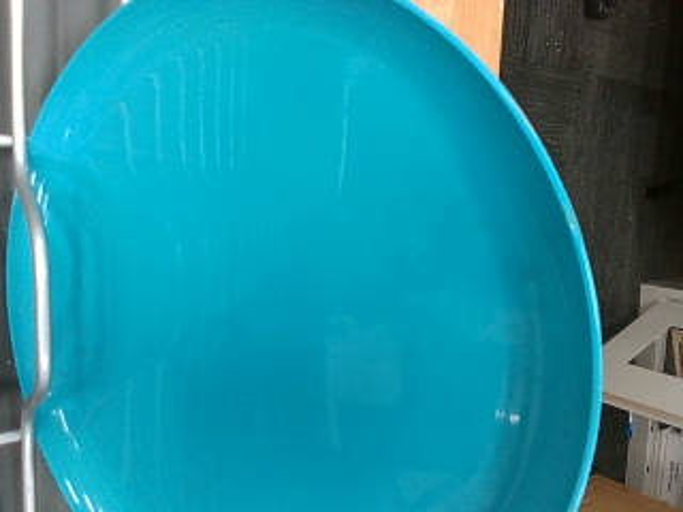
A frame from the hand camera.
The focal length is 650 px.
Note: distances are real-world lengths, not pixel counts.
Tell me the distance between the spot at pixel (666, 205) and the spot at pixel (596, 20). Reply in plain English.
Measured in 3D, the distance from the spot at pixel (666, 205) to the spot at pixel (596, 20) is 550 millimeters.
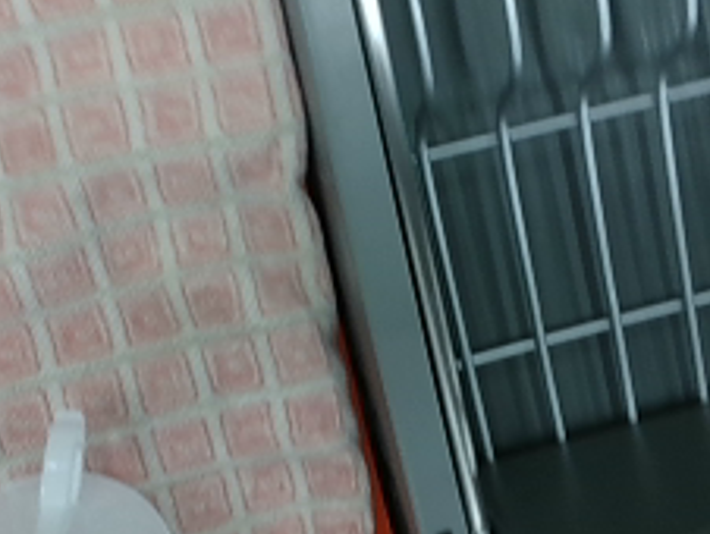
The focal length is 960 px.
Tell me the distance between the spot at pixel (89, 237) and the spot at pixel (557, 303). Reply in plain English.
Measured in 3D, the distance from the spot at pixel (89, 237) to the spot at pixel (557, 303) is 185 millimeters.
